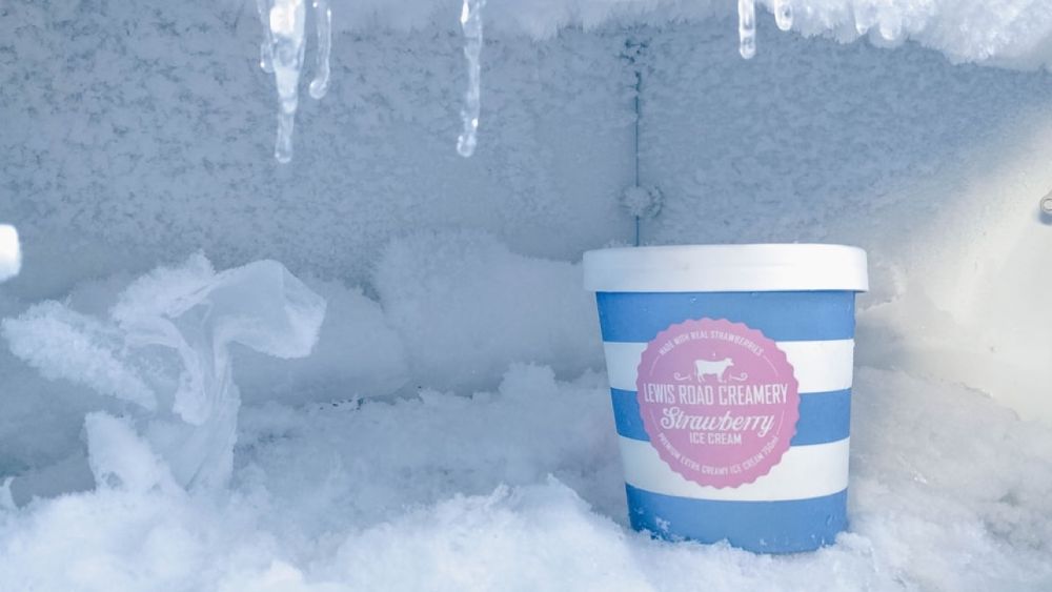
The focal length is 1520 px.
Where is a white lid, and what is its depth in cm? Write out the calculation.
Position in the image: (727, 269)
Edges: (586, 269), (864, 267)
Span in the image = sqrt((864 - 586)^2 + (269 - 267)^2) = 278 px
Actual span ≈ 11.0 cm
Depth = focal length * actual span / span in the image = 1520 * 11.0 / 278 = 60.1 cm
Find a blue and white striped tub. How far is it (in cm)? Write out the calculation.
Position in the image: (813, 444)
Edges: (706, 292), (782, 551)
Span in the image = sqrt((782 - 706)^2 + (551 - 292)^2) = 270 px
Actual span ≈ 10.8 cm
Depth = focal length * actual span / span in the image = 1520 * 10.8 / 270 = 60.8 cm
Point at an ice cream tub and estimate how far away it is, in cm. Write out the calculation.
Position in the image: (731, 387)
Edges: (706, 246), (761, 551)
Span in the image = sqrt((761 - 706)^2 + (551 - 246)^2) = 310 px
Actual span ≈ 12.3 cm
Depth = focal length * actual span / span in the image = 1520 * 12.3 / 310 = 60.3 cm
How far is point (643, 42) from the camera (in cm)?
77.7
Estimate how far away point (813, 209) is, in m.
0.763
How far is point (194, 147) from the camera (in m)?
0.701
